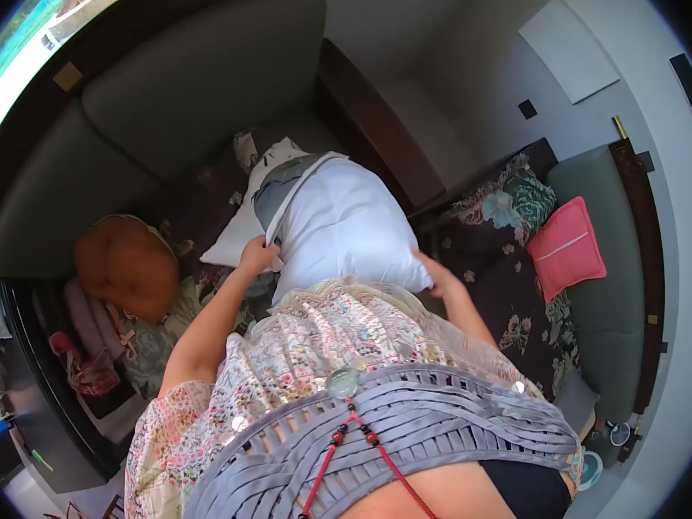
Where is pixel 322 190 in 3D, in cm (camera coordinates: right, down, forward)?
(-5.1, -15.2, 57.3)

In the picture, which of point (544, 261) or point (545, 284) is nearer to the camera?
point (544, 261)

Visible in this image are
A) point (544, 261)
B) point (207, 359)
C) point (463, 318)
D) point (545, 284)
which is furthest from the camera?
point (545, 284)

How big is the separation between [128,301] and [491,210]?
1.264 m

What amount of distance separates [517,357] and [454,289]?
905 millimetres

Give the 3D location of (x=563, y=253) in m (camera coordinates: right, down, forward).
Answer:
(0.905, -0.027, 0.830)

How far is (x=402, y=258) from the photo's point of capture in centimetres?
49.6

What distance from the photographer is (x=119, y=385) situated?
597 millimetres

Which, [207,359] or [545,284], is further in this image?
[545,284]

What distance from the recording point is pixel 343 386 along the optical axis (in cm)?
19.5

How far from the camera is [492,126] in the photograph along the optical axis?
3.606ft

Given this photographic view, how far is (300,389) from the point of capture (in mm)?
195

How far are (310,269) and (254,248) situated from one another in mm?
116

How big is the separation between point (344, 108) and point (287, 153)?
24.1 centimetres

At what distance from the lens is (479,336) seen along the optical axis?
1.335 ft

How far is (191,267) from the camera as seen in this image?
0.754 meters

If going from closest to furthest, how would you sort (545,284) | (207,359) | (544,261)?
(207,359) < (544,261) < (545,284)

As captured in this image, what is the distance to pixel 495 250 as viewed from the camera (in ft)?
3.036

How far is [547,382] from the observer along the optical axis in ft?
3.511

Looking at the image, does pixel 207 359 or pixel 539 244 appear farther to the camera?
pixel 539 244

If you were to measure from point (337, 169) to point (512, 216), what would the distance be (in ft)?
2.124

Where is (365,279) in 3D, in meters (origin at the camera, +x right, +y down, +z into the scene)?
(0.037, 0.038, 0.499)

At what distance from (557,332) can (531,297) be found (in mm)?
360
